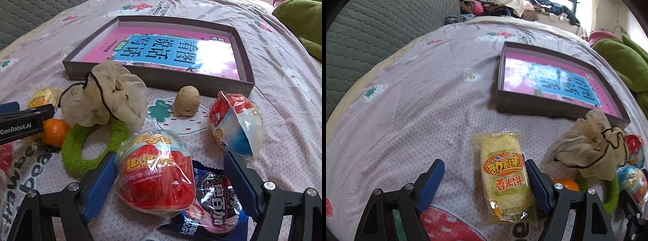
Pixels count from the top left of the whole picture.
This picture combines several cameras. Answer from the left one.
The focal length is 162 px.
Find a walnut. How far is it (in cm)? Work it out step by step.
Position in the image: (187, 100)
Opposite edges: (181, 116), (193, 86)
Size in the image = sqrt((193 - 181)^2 + (116 - 86)^2) = 32 px
Actual size: about 3.6 cm
Depth = focal length * actual size / size in the image = 162 * 3.6 / 32 = 18.2 cm
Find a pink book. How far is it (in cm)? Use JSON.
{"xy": [163, 50], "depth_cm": 28.6}
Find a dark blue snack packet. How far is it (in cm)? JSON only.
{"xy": [215, 210], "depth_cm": 9.6}
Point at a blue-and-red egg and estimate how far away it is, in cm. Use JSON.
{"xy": [237, 123], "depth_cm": 12.6}
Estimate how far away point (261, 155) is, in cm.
15.1
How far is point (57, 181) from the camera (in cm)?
11.3
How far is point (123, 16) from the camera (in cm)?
35.8
